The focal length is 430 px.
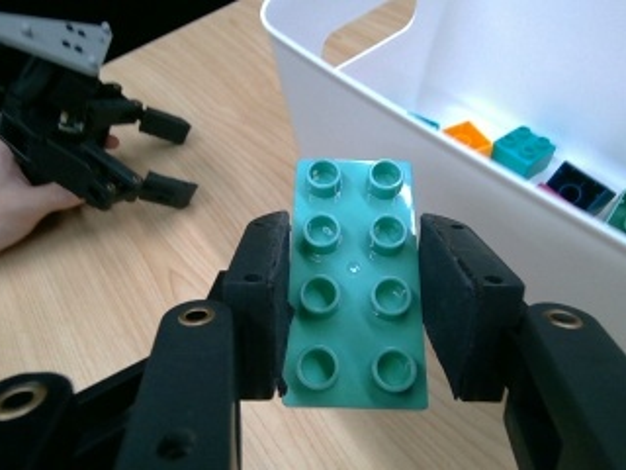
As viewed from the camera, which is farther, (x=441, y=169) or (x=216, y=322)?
(x=441, y=169)

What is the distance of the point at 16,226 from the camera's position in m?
0.312

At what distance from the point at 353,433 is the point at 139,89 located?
0.408m

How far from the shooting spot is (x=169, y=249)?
321 millimetres

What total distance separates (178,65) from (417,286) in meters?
0.460

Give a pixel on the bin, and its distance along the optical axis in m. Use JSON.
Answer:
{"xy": [535, 81], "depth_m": 0.294}

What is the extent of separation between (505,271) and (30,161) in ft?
1.029

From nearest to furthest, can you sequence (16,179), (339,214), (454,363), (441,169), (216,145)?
(454,363) → (339,214) → (441,169) → (16,179) → (216,145)

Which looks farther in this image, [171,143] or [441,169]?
[171,143]

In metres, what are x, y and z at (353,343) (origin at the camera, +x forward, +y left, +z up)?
(0.095, -0.009, -0.024)

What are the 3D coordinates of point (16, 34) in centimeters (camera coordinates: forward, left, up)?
(24.2, 16.8, 11.4)

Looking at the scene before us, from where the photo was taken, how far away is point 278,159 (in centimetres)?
36.2

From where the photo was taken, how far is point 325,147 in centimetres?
22.5

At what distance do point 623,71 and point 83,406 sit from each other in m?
0.311

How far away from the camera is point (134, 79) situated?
47.2cm

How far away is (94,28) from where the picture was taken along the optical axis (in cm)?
28.6

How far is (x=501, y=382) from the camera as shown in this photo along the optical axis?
78 millimetres

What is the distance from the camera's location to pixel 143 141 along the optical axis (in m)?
0.404

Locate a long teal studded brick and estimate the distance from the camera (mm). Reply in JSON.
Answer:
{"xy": [353, 284], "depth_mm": 103}

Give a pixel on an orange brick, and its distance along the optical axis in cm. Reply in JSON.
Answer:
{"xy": [468, 134], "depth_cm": 30.7}
